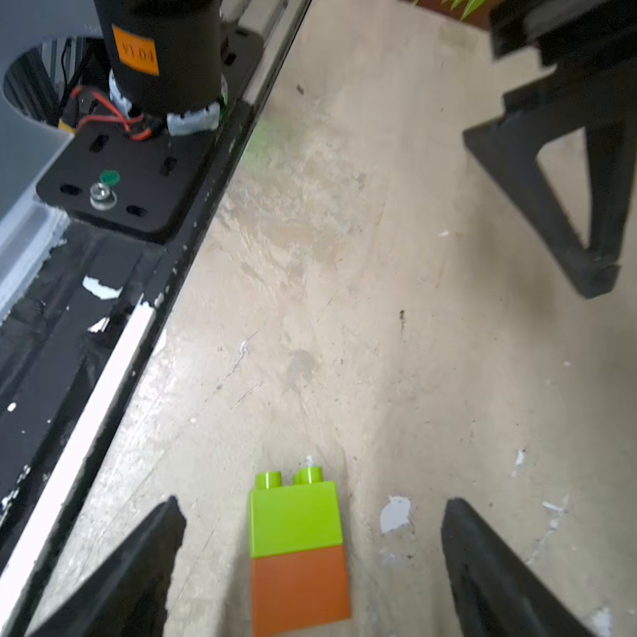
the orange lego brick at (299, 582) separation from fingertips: 0.039m.
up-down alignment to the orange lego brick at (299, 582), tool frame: Down: 0.038m.
